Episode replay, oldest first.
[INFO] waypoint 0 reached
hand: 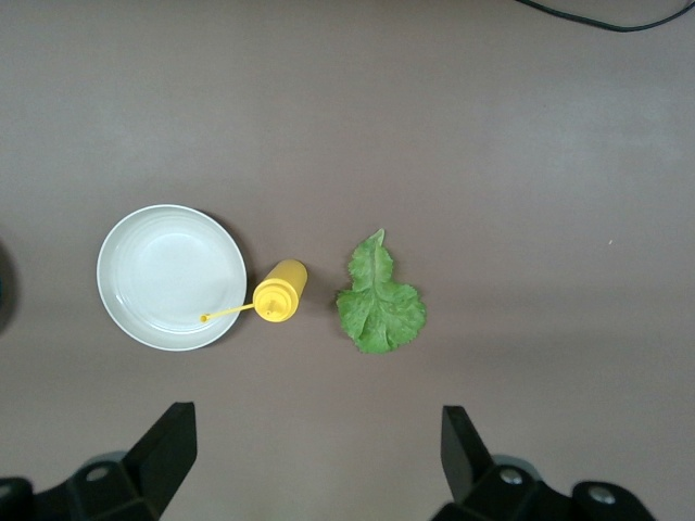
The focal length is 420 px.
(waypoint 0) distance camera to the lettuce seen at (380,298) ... 22.3 inches
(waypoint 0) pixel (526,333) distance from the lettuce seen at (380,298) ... 8.6 inches
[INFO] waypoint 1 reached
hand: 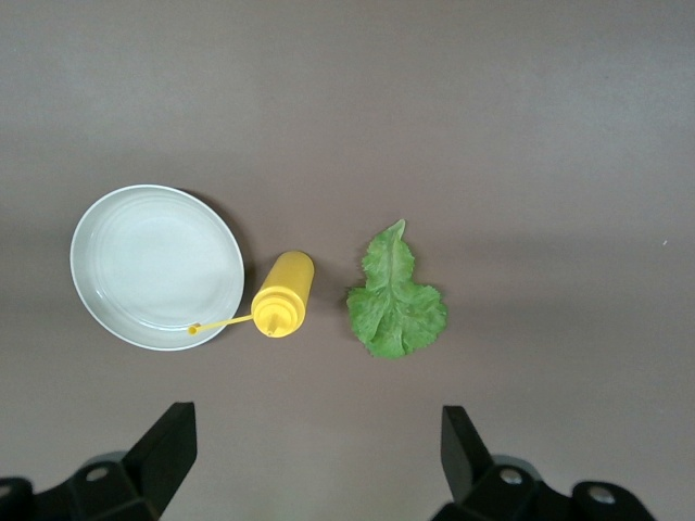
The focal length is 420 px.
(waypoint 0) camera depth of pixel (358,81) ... 21.4 inches
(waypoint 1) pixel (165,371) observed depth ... 21.3 inches
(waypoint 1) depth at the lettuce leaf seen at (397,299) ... 19.6 inches
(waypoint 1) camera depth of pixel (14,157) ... 18.6 inches
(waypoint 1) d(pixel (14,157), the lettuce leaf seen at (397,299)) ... 18.4 inches
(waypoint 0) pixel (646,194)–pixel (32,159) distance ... 32.7 inches
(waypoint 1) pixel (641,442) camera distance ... 22.5 inches
